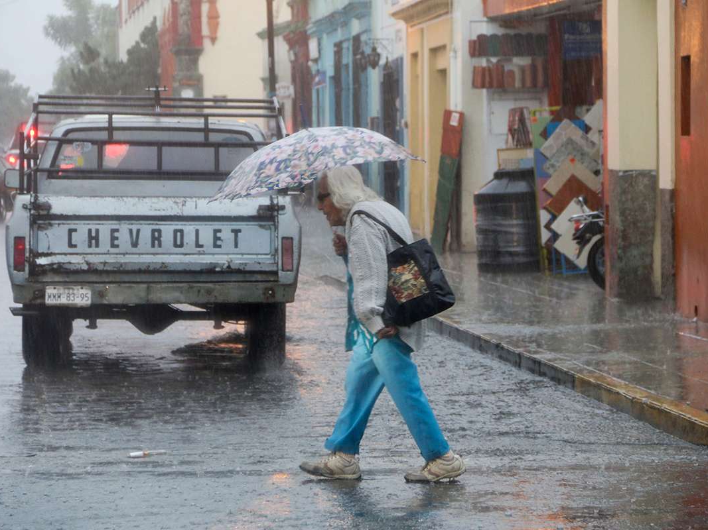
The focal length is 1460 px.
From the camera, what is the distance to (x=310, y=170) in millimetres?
6757

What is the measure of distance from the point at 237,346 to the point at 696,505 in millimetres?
6430

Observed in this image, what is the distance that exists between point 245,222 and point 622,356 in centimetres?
286

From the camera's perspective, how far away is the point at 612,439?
26.5 ft

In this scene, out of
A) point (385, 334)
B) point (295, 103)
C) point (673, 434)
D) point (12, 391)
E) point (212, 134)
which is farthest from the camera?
point (295, 103)

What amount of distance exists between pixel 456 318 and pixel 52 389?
4.33m

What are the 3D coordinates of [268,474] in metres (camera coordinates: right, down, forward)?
(-0.41, 1.01, 7.01)

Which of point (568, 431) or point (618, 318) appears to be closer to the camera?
point (568, 431)

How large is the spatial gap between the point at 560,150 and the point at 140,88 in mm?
41925

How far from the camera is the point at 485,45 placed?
19.9m

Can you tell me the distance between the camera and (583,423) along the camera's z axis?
8.59 meters

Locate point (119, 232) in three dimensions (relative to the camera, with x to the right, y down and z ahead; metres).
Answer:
(-1.62, -0.23, 10.10)

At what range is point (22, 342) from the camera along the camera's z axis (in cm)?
1084

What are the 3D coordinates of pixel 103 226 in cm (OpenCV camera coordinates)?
(-173, -26, 1007)

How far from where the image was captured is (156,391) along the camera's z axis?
986 cm

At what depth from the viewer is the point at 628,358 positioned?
10.4 m

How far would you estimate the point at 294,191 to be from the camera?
10.9 meters

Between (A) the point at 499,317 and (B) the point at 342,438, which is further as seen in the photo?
(A) the point at 499,317

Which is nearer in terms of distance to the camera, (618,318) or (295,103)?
(618,318)

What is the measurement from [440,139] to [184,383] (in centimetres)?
1347

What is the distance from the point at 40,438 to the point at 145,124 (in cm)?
408

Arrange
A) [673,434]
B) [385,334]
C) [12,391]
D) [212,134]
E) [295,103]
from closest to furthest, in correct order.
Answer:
[385,334], [673,434], [12,391], [212,134], [295,103]

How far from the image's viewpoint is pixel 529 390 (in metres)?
9.83
